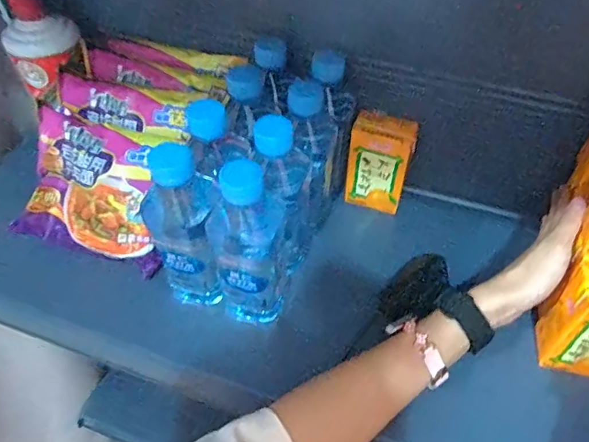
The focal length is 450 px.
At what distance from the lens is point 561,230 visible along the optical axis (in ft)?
1.212

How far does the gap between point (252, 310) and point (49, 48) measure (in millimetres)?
361

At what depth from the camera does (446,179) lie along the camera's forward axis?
54.0 cm

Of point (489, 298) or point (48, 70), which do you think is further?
point (48, 70)

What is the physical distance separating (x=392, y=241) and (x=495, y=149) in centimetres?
16.4

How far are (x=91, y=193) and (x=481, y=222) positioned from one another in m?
0.439

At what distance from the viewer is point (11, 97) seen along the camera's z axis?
0.611 meters

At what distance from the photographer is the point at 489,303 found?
360mm

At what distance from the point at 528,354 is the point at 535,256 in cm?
11.1

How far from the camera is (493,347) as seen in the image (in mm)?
425

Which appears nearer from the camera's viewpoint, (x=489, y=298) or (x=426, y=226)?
(x=489, y=298)

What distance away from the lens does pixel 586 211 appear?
37.1 cm

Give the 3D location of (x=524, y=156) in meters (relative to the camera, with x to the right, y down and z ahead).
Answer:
(0.269, -0.075, 0.508)

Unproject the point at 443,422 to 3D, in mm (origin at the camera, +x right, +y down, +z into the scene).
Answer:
(135, 181, 396)

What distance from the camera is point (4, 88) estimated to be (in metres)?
0.594

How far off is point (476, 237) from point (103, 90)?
0.458 metres

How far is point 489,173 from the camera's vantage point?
0.527 metres

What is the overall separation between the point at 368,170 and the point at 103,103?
29.6cm

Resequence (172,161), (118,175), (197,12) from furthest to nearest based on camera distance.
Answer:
(197,12) → (118,175) → (172,161)

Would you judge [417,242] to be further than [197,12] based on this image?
Yes

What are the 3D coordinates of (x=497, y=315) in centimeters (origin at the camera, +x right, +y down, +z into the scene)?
(17.0, 7.9, 36.3)

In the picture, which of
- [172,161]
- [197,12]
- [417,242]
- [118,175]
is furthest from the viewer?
[417,242]

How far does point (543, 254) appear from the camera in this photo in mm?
368
